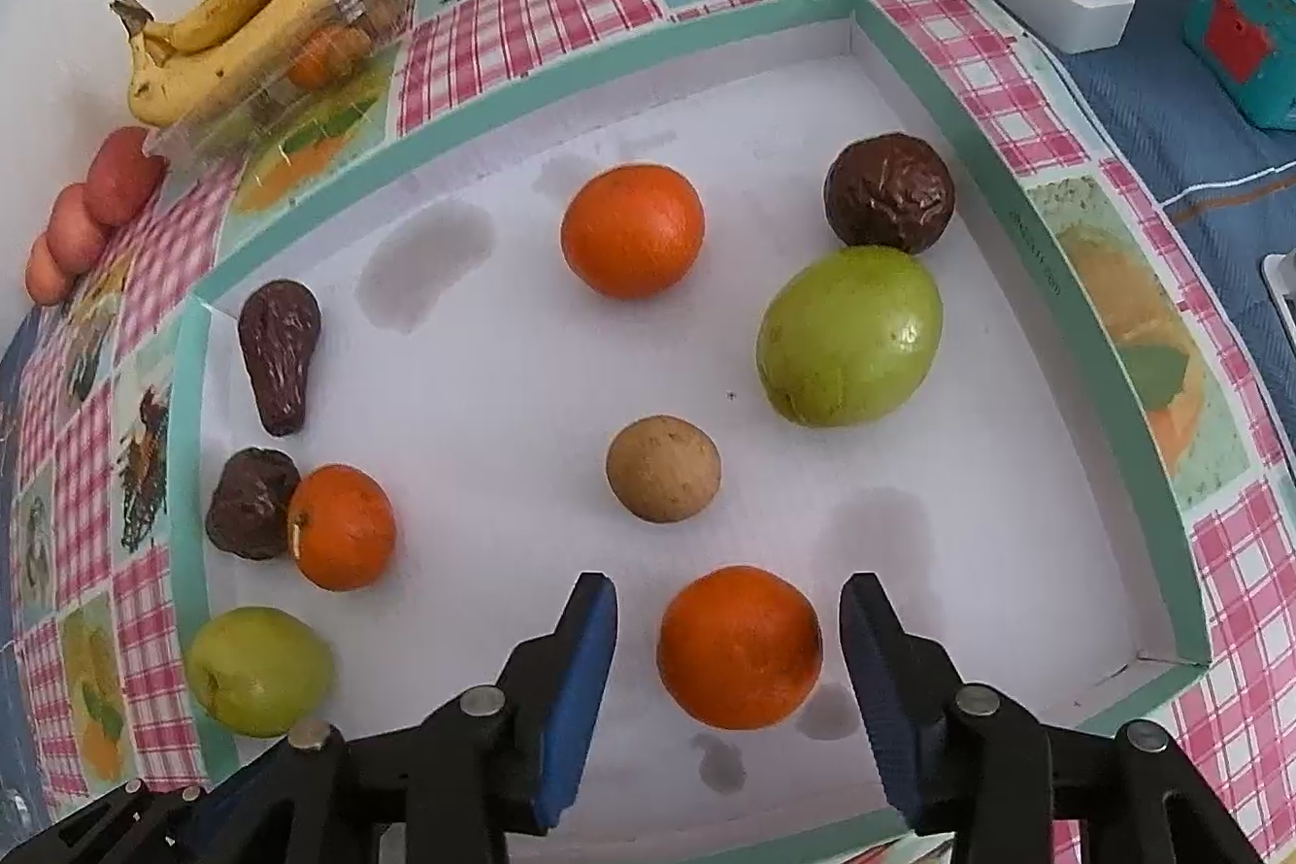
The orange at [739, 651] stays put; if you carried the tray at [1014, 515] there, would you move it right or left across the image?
Left

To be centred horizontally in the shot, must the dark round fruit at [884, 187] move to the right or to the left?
Left

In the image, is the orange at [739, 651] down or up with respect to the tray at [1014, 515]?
Down

